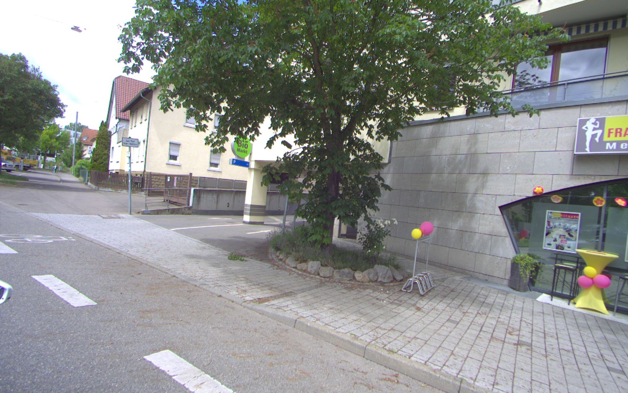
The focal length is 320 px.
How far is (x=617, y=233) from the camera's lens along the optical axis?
6.74 meters

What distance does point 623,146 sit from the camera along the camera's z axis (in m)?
6.45

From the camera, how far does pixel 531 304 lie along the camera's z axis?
653 cm

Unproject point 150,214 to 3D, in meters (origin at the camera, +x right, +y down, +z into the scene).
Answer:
(-6.92, 0.36, 13.57)

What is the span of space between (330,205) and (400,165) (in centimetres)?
445

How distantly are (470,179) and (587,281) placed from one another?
133 inches

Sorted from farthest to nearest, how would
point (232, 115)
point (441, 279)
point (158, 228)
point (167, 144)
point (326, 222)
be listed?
point (167, 144), point (158, 228), point (441, 279), point (326, 222), point (232, 115)

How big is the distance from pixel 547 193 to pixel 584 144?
1211 millimetres

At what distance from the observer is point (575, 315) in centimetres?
611

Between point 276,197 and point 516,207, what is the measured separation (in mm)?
18444

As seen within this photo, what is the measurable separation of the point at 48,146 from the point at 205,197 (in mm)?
74287

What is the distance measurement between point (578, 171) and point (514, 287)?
284 cm

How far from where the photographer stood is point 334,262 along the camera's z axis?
24.2ft

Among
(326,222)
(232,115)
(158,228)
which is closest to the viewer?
(232,115)

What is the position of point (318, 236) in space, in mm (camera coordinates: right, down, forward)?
(64, 677, 7192)

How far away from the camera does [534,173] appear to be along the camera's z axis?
25.2 ft

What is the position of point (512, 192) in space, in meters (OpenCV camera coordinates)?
(4.89, -0.32, 8.01)

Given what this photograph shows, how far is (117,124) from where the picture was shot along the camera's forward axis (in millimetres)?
38578

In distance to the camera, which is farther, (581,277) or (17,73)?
(17,73)

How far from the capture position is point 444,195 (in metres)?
9.34

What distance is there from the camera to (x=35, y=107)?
1824 cm

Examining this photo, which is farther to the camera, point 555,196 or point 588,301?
point 555,196

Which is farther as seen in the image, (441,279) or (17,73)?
(17,73)
